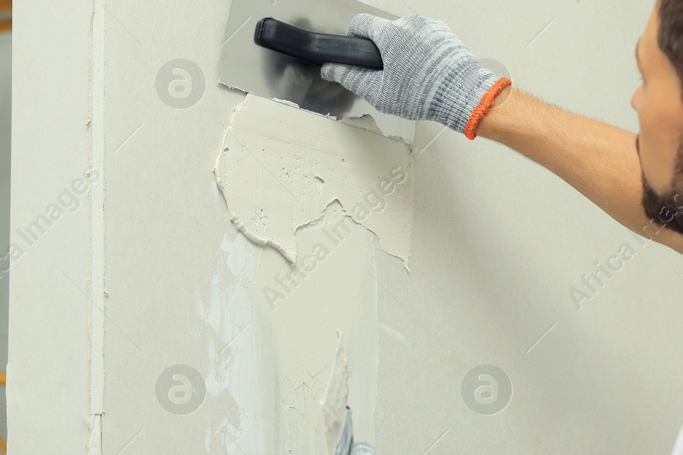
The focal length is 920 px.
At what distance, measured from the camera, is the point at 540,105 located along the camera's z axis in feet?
4.65

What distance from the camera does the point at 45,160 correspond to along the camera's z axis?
3.70 ft

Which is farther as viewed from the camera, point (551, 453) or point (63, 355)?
point (551, 453)

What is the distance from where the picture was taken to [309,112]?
4.21 feet

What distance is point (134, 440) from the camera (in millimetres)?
1078

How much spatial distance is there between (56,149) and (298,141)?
1.07ft

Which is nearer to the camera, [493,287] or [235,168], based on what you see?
[235,168]

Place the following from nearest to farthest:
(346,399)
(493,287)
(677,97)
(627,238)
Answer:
(677,97), (346,399), (493,287), (627,238)

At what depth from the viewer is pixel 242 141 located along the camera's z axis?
1202 millimetres

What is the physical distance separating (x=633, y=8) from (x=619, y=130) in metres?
0.60

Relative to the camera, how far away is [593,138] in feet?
4.71

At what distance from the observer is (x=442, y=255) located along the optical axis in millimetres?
1475

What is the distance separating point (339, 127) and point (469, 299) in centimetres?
39

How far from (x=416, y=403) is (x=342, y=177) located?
372 mm

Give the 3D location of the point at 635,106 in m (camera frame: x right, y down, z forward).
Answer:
(0.35, -0.15, 1.12)

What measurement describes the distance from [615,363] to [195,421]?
990mm

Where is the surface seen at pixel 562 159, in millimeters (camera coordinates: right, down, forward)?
(339, -105, 1424)

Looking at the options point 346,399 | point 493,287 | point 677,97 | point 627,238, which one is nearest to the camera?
point 677,97

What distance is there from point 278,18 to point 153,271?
394mm

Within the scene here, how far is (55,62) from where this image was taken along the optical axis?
3.68ft

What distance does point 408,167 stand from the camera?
4.68ft

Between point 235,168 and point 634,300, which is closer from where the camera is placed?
point 235,168

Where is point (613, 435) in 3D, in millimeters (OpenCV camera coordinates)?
(536, 410, 1819)
